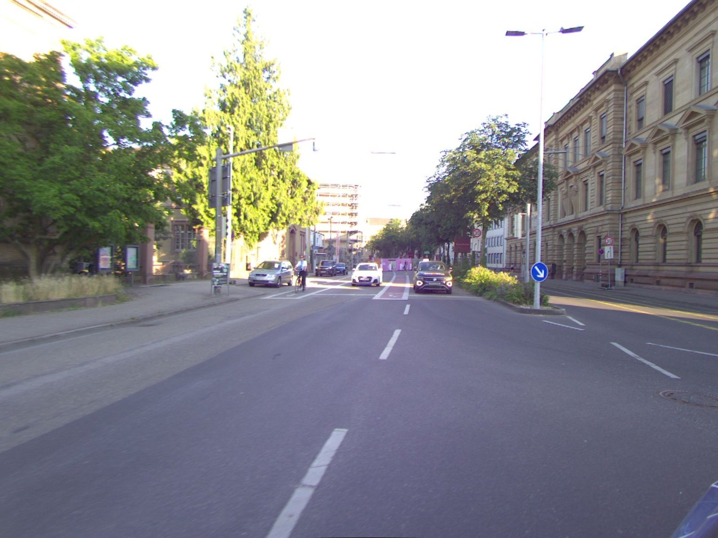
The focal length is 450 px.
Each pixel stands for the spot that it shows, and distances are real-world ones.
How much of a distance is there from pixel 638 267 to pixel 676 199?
6575 millimetres

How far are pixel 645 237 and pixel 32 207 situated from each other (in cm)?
3461

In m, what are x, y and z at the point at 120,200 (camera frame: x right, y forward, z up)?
(-7.20, 13.56, 2.00)

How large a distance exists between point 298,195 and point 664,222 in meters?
25.8

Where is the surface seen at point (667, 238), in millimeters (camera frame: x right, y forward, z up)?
(20692, 29383, 1959)

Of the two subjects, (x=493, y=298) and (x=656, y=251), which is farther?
(x=656, y=251)

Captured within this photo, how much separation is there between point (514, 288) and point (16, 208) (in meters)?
16.3

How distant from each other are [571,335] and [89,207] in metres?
12.7

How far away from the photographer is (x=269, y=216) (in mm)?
34609

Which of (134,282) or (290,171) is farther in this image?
(290,171)

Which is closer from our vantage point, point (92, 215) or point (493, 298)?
point (92, 215)

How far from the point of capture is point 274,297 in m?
18.6

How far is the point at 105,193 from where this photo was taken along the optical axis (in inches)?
489

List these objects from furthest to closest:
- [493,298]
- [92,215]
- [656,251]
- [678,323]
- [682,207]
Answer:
[656,251]
[682,207]
[493,298]
[92,215]
[678,323]

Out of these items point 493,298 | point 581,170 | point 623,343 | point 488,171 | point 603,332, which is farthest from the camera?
point 581,170

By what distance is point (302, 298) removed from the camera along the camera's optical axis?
18067 millimetres

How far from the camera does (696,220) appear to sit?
2598 cm

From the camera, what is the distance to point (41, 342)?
8458 millimetres

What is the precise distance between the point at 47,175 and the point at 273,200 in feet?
70.6

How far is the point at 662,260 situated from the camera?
29.5 meters

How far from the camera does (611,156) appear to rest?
1374 inches

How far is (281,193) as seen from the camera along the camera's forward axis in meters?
33.5

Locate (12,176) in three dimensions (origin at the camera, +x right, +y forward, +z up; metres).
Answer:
(-7.86, 10.27, 2.02)
